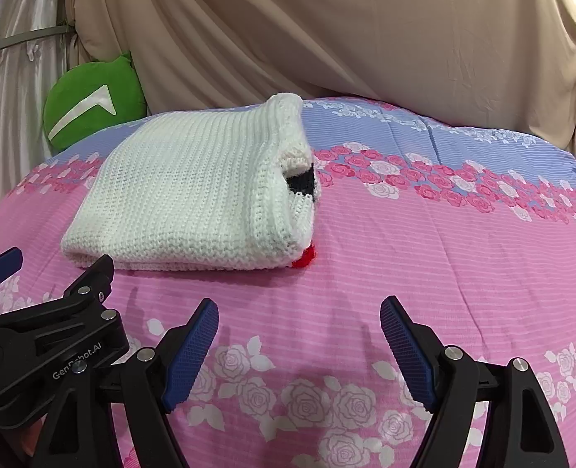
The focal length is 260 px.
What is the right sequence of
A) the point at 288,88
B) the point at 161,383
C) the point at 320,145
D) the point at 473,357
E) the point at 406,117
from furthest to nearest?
1. the point at 288,88
2. the point at 406,117
3. the point at 320,145
4. the point at 473,357
5. the point at 161,383

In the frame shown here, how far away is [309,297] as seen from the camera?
155 millimetres

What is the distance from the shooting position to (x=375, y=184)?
0.818ft

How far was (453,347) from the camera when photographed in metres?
0.069

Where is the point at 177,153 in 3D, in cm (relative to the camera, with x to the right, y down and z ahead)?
(-9.2, -6.7, 19.2)

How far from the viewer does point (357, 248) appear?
0.606 ft

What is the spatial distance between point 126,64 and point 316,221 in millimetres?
681

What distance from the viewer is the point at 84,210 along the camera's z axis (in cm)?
17.4

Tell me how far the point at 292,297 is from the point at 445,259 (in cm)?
12.2

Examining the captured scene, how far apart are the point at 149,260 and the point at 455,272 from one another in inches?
8.52

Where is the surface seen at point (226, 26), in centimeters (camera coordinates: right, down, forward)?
(-13.4, -43.3, 39.4)

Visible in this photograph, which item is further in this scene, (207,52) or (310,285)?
(207,52)

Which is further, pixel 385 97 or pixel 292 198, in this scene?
pixel 385 97

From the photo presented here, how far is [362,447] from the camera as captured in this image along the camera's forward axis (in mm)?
86

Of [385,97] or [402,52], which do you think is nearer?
[402,52]

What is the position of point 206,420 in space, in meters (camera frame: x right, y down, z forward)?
(-0.042, 0.093, 0.099)

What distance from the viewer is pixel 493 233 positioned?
19.0 centimetres

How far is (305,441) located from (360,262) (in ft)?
0.401

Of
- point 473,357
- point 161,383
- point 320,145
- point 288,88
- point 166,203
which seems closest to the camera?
point 161,383

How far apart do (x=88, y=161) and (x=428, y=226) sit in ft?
1.686

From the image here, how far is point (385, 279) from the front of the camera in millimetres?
162

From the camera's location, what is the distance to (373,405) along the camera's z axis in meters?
0.102

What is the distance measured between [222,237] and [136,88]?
638 mm
